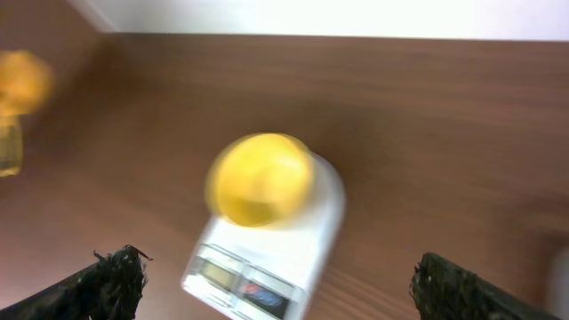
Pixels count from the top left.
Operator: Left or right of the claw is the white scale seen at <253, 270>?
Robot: left
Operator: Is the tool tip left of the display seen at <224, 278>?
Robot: Nope.
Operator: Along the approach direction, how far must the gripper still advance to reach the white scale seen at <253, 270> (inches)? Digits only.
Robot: 7.2
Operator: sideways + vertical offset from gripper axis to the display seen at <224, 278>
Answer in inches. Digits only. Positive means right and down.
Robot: [-2.8, 8.1]
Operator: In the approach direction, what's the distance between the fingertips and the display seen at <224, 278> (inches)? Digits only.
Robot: 7.3
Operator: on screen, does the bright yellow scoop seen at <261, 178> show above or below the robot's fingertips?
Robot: Above.
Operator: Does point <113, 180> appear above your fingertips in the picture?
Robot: Yep.
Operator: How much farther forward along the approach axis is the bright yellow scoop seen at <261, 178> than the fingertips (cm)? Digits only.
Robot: 25.7
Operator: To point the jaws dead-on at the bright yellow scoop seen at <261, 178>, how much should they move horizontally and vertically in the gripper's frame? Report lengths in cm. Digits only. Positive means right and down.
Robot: [-2.8, 10.6]
